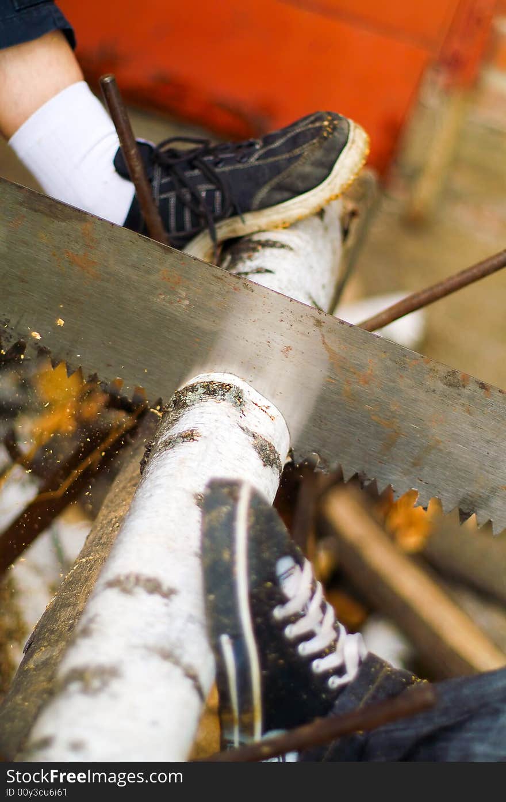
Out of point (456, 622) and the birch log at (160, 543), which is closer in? I'd say the birch log at (160, 543).
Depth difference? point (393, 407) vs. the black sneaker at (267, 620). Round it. 22 cm farther.
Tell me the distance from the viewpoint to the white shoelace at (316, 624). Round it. The camera is 76 cm from the white shoelace at (316, 624).
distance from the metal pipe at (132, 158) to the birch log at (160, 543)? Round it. About 48 cm apart.
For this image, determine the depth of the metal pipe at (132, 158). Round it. It's 98 cm away.
